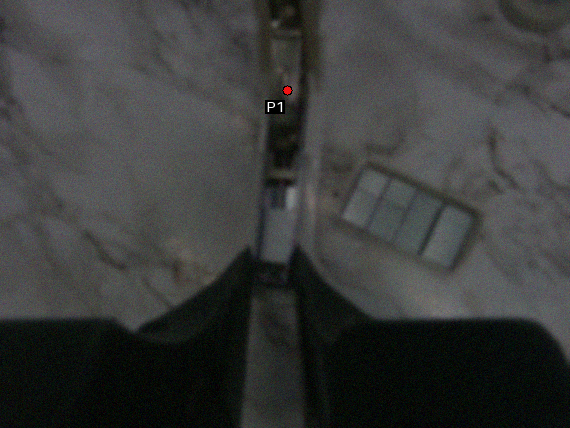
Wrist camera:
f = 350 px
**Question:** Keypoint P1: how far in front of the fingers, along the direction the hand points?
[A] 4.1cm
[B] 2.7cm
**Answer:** A

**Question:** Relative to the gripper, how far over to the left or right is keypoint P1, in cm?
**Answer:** 0.6cm right

